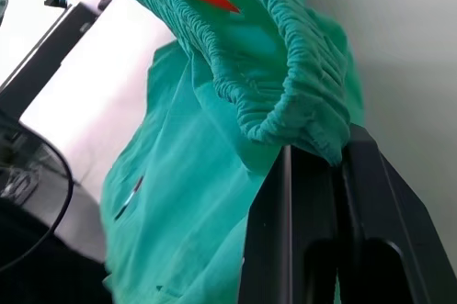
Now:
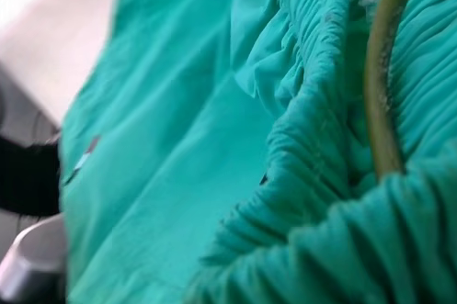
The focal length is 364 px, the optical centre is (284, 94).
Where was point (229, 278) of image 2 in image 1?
on the gripper
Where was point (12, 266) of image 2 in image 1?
out of view
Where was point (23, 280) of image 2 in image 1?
out of view
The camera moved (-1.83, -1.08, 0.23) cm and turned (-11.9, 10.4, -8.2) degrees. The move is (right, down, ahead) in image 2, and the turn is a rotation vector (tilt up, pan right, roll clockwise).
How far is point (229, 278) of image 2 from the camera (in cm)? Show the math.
Same point in image 1: it moves with the camera, so can't triangulate
Estimated depth ~ 6.9 cm
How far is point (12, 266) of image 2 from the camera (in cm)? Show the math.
Same point in image 1: out of view, so can't triangulate
Estimated depth ~ 36.4 cm
